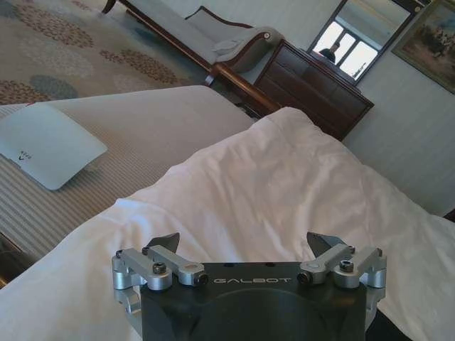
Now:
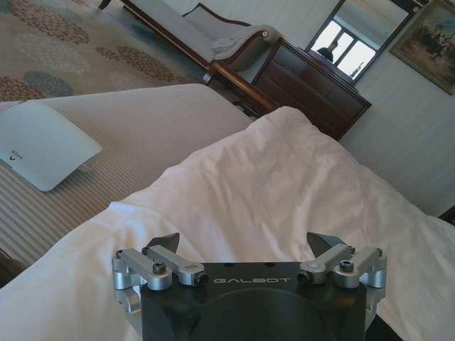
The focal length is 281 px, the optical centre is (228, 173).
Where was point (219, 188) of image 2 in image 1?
[222, 186]
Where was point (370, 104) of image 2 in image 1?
[372, 104]
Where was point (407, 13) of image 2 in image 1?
[408, 13]
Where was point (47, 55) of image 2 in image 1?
[52, 58]
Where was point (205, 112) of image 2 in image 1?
[207, 113]
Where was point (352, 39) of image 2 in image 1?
[354, 40]
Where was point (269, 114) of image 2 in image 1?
[271, 115]
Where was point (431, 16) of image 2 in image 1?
[433, 16]
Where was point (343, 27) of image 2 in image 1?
[344, 28]
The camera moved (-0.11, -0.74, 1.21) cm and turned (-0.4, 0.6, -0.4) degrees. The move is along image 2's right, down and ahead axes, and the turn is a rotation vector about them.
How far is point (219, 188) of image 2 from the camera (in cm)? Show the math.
Match in image 1: (222, 186)
Lens distortion: small
With the camera's turn undone = (222, 186) rotated by (0.4, -0.6, 0.4) degrees = (219, 184)
Parallax in y = 184 - 188 = -4 px, too small to triangulate
Depth by eye ≈ 50.6 cm
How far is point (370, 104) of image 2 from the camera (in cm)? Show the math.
Match in image 1: (372, 104)
Lens distortion: small
With the camera's turn undone = (372, 104) rotated by (0.4, -0.6, 0.4) degrees = (369, 103)
Parallax in x = 369 - 370 = -1 px, too small to triangulate
Depth by eye ≈ 269.6 cm
